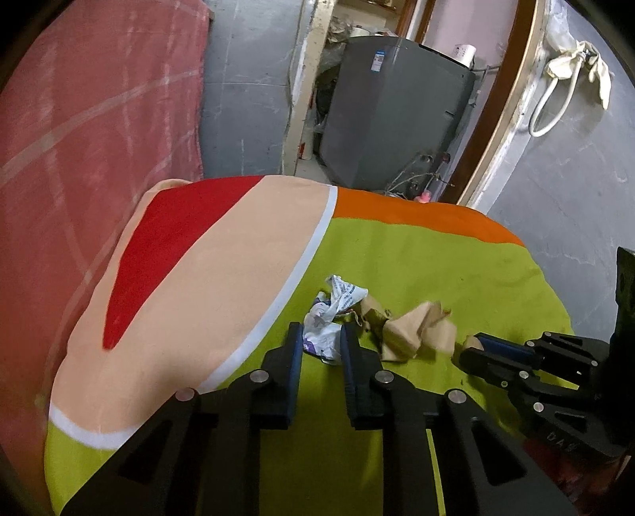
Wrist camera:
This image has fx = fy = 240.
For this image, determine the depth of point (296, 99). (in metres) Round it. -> 0.46 metres or so.
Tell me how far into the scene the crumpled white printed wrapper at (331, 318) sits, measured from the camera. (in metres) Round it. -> I'd say 0.12 metres.
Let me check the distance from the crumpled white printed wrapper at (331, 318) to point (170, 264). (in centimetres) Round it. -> The distance is about 10 centimetres.
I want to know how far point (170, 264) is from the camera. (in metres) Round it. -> Approximately 0.13 metres.
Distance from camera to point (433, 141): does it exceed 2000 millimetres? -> no
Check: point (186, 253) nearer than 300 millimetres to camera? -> yes
